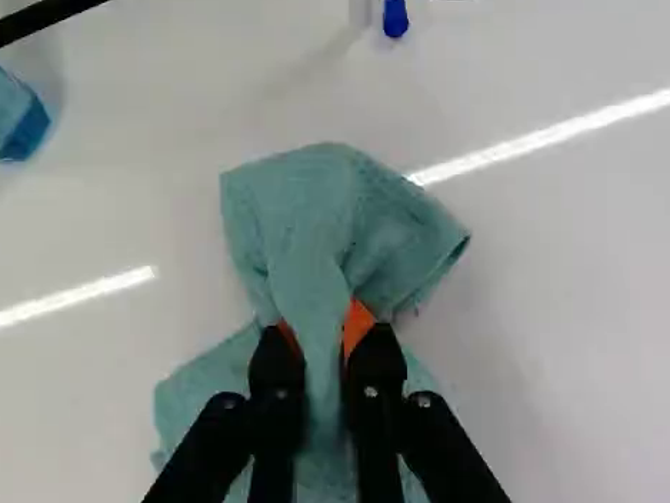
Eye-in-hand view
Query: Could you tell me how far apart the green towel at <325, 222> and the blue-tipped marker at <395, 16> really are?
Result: The 3D distance between the green towel at <325, 222> and the blue-tipped marker at <395, 16> comes to 19.7 cm.
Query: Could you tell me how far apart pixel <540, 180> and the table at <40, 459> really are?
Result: The 3D distance between pixel <540, 180> and the table at <40, 459> comes to 36.5 cm.
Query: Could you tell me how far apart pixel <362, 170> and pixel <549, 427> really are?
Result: The 3D distance between pixel <362, 170> and pixel <549, 427> comes to 17.4 cm.
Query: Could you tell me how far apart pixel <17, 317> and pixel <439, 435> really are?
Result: The 3D distance between pixel <17, 317> and pixel <439, 435> comes to 28.2 cm.
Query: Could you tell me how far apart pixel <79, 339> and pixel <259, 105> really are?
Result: The 3D distance between pixel <79, 339> and pixel <259, 105> comes to 20.7 cm.
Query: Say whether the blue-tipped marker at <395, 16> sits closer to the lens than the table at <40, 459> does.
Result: No.
